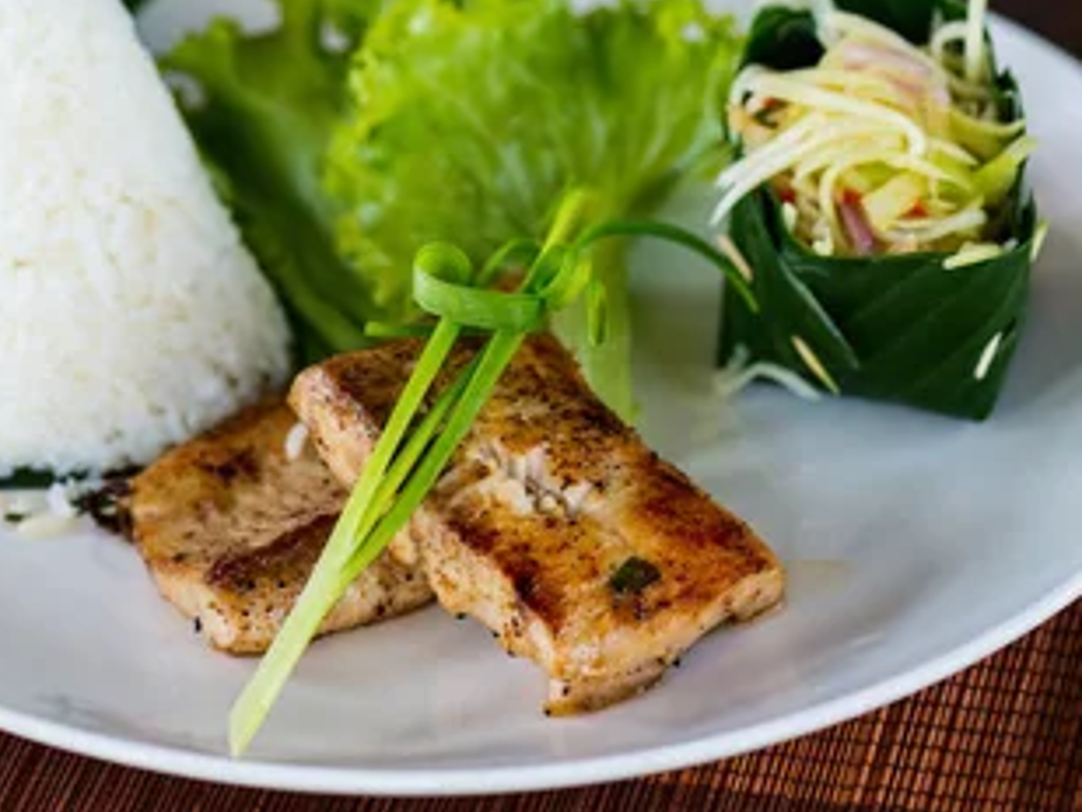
Are the camera and pixel (768,110) more than 76 inches apart? Write 1 for yes and 0 for no.
Answer:
0
Please report the distance between the lens and the spring onion garnish near (449,407). In inches, please.
Answer:
Approx. 29.2 inches.
Checking: how far is pixel (239,89) from pixel (761,446)? In inches, please.
Answer:
Approx. 5.2 inches.
If you stretched a string from the grilled fish fillet near (555,523) straight to the spring onion garnish near (449,407), how long would it be? In inches, please.
Answer:
Approx. 1.1 inches.
Of the grilled fish fillet near (555,523) and pixel (239,89), which lies nearer to the camera?
Answer:
The grilled fish fillet near (555,523).
Depth to pixel (761,446), please. In inches, please.
Answer:
Approx. 30.5 inches.
Depth estimate for pixel (425,61), please. In inches, please.
Answer:
Approx. 32.2 inches.
